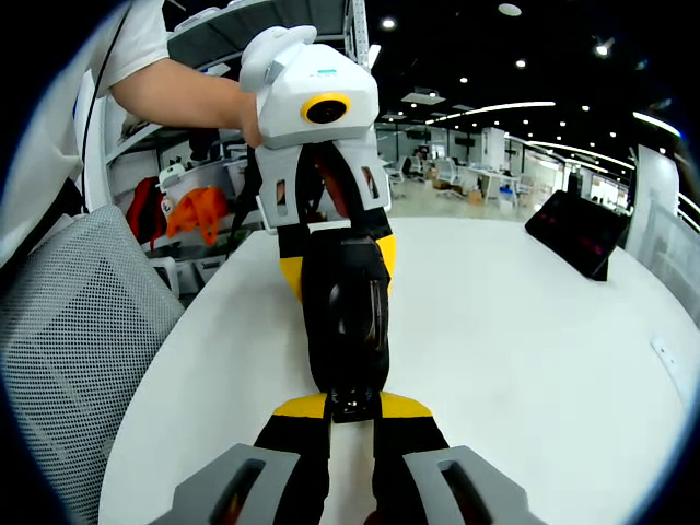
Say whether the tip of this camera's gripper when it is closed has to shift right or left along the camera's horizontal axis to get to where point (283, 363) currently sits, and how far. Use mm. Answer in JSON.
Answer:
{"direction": "left", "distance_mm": 54}

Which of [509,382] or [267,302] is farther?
[267,302]

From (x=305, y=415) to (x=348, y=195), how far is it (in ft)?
0.50

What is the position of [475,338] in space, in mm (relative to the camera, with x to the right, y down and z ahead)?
(99, 49, 164)

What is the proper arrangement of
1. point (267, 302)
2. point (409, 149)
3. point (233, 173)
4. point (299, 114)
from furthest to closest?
point (409, 149)
point (233, 173)
point (267, 302)
point (299, 114)

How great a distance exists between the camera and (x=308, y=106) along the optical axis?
0.319ft

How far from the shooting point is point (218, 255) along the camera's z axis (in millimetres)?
1244

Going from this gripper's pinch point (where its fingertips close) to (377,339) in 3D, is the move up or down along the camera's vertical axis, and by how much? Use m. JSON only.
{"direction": "up", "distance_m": 0.031}

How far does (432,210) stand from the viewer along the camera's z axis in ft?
10.28

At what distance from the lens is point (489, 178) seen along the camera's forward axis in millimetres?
3456

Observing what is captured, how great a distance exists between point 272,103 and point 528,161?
19.568 ft

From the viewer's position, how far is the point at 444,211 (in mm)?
3103

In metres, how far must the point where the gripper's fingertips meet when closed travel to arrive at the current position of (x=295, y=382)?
0.05

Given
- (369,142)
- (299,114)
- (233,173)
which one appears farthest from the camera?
(233,173)

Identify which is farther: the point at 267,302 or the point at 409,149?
the point at 409,149

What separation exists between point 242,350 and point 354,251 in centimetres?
12.4

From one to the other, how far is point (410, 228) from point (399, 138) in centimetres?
545.1

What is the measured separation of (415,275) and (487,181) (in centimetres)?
443.6

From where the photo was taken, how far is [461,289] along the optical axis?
8.81 inches

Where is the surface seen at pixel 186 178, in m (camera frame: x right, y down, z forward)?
(-0.818, -0.488, 0.845)

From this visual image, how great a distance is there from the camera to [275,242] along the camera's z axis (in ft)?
1.24

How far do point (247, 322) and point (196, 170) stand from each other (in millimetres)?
1073

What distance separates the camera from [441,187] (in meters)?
4.04

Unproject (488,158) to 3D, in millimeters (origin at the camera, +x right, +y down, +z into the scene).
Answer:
(3094, -2742, 4111)

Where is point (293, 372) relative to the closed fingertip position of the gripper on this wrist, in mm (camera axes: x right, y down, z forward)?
(-45, 4, 23)

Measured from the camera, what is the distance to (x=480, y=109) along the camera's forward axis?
346.2cm

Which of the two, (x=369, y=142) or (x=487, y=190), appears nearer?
(x=369, y=142)
